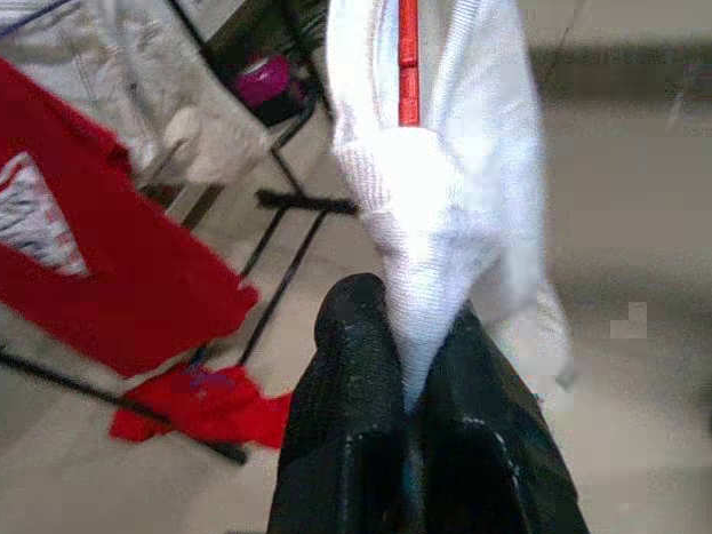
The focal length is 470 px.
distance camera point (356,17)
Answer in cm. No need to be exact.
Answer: 10cm.
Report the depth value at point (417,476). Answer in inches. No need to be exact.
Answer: 3in.
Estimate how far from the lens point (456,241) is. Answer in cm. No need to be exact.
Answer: 7cm.
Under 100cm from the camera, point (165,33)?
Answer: Yes.
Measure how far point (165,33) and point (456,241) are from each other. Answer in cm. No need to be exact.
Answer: 79cm.
